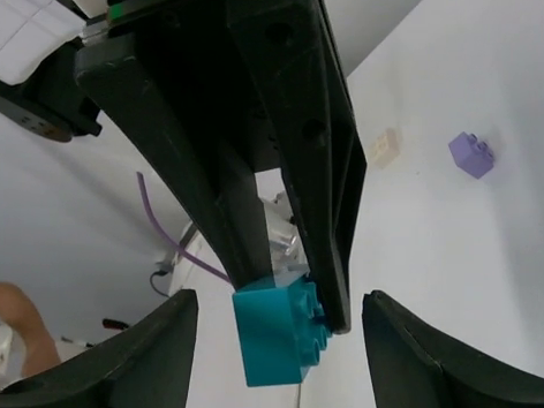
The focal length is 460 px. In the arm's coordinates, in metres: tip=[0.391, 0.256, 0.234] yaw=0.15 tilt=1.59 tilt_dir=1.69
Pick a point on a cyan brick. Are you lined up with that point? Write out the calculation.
Cyan brick: at (278, 342)
Going straight down, the gripper lands at: (279, 298)
Offset right in the image ~ -0.006 m
Offset up in the image ~ -0.012 m
Image right, in the arm's axes = (cos(yaw), sin(yaw)) = (cos(0.15), sin(0.15)) = (0.989, 0.149)
Image up, in the arm's axes = (-sin(yaw), cos(yaw)) = (-0.149, 0.989)
Move = offset right * image right + offset up * image up = -0.006 * (0.989, 0.149) + (-0.012) * (-0.149, 0.989) = (-0.004, -0.013) m
Target = tip + move = (0.391, 0.256) + (-0.004, -0.013) = (0.387, 0.243) m
Length of the move = sqrt((-0.004)**2 + (-0.013)**2) = 0.014 m
Lined up (within 0.02 m)? 0.014 < 0.02, so yes
